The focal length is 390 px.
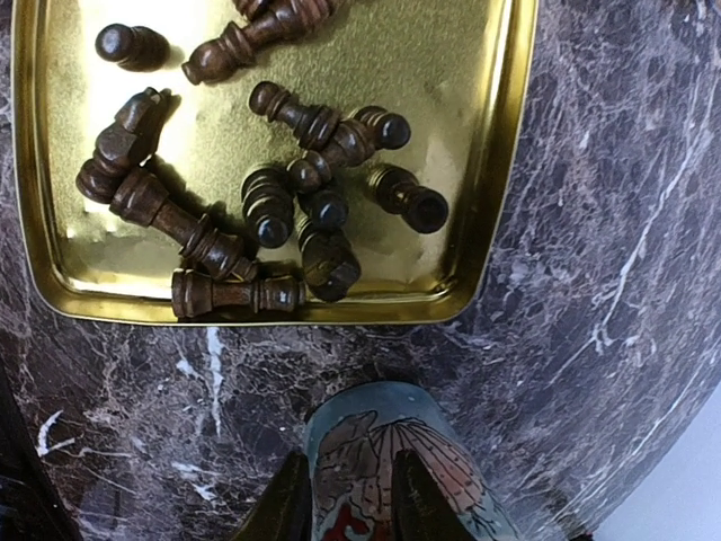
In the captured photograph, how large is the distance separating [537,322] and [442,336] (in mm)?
57

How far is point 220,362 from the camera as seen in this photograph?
0.518ft

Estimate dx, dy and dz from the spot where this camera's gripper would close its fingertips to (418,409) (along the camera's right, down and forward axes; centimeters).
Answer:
(3.0, 1.0, 7.0)

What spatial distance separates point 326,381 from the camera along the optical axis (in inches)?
6.85

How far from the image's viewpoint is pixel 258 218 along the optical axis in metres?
0.092

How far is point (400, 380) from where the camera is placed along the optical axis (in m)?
0.184

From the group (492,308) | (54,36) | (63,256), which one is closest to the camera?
(54,36)

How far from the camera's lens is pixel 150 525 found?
0.210 m

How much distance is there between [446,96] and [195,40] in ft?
0.290

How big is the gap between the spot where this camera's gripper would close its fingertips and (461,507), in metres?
0.052

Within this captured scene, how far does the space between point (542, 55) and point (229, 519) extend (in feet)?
1.030

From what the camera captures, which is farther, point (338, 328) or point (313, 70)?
point (338, 328)

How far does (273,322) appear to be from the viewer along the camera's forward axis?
0.448 ft

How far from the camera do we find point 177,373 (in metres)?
0.156

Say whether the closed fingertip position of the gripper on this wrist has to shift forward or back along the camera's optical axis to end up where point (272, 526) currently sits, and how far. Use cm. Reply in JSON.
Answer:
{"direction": "back", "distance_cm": 3.4}

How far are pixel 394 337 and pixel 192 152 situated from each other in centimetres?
11.3

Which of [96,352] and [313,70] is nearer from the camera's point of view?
[313,70]

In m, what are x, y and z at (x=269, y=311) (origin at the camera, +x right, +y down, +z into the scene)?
(-0.029, 0.015, 0.138)

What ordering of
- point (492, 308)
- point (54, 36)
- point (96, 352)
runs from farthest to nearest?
1. point (492, 308)
2. point (96, 352)
3. point (54, 36)

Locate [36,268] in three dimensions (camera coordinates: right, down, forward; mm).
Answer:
(-115, -1, 109)

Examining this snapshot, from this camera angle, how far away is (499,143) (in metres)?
0.130

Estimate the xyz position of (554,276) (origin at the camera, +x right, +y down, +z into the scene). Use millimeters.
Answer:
(103, 3, 175)

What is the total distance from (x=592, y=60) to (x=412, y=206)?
11.6 centimetres

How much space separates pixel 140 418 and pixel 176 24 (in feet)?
0.569

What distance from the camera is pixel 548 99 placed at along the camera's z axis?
13.4 cm

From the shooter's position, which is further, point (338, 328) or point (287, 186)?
point (338, 328)

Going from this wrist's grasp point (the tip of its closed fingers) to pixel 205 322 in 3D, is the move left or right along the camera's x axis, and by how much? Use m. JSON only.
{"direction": "left", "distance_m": 0.052}
